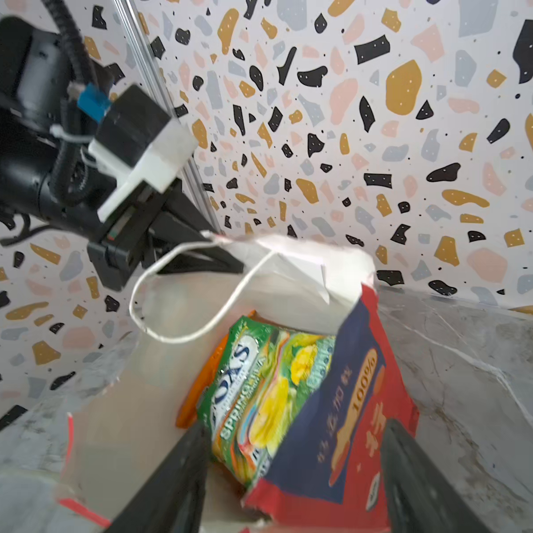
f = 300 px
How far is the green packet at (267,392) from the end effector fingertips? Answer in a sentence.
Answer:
The green packet at (267,392) is 6.1 in away.
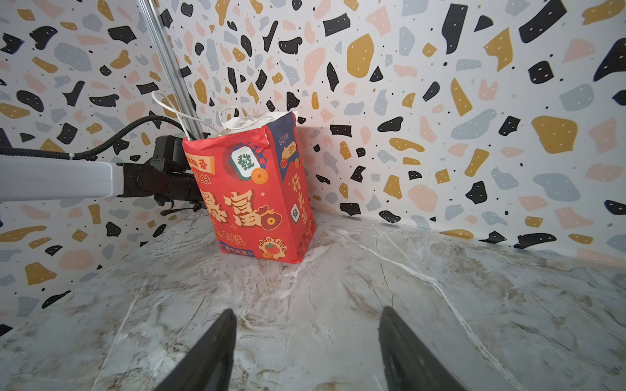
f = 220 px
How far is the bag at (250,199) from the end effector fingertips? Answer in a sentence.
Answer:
The bag at (250,199) is 12.4 in away.
